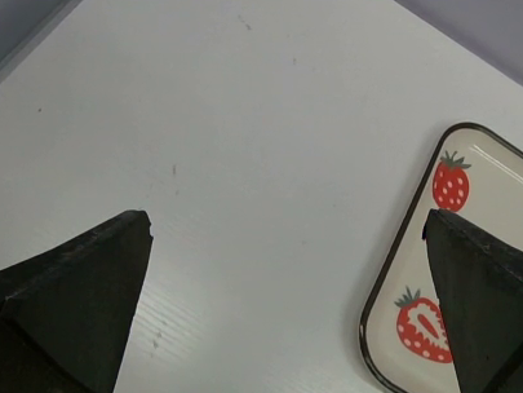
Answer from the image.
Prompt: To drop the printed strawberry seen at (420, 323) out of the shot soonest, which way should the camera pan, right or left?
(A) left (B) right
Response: (A)

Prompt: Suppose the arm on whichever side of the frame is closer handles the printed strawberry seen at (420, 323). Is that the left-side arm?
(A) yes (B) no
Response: (B)

